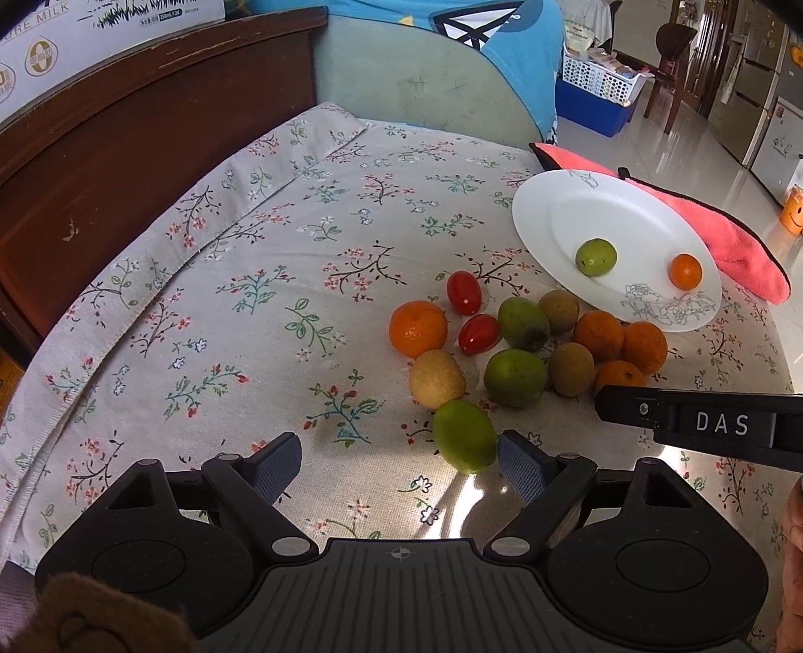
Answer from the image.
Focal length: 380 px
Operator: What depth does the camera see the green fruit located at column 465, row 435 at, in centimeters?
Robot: 15.8 centimeters
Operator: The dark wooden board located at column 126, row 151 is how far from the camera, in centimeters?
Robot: 19.3 centimeters
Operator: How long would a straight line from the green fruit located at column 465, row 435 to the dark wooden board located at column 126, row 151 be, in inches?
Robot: 11.7 inches
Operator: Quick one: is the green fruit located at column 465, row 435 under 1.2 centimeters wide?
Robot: No
